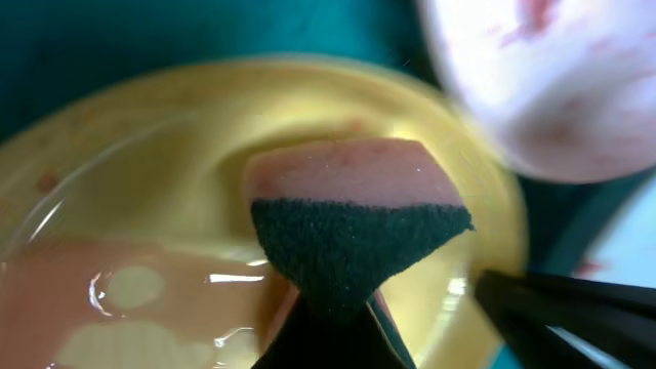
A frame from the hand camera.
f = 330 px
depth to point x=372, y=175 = 8.4 centimeters.
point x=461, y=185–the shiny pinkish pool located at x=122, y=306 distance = 11.7 centimeters.
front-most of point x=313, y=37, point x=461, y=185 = Point x=313, y=37.
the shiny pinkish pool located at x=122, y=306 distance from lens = 10.0 centimeters.
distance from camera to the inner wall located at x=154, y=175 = 8.7 centimeters.
